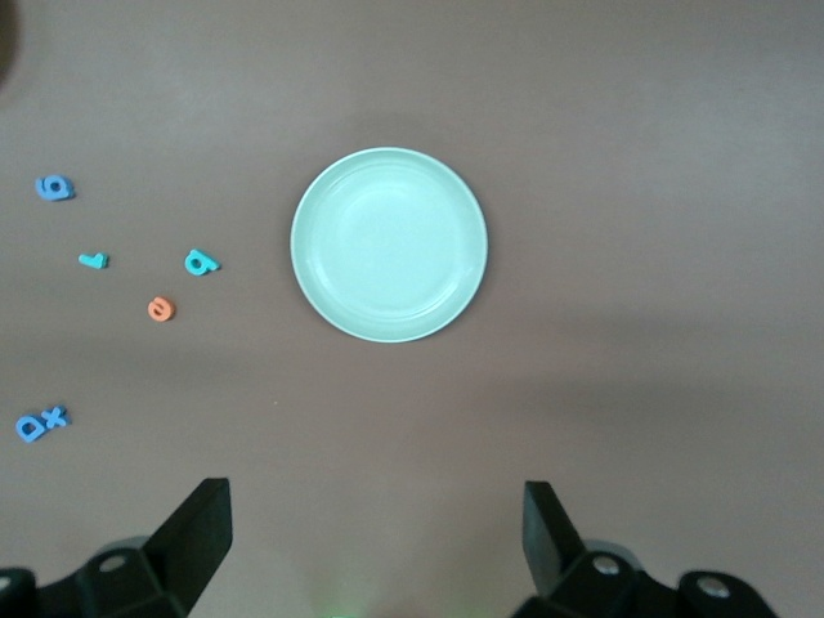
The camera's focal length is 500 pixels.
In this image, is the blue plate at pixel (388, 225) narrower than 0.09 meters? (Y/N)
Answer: N
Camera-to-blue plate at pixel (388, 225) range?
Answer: approx. 0.522 meters
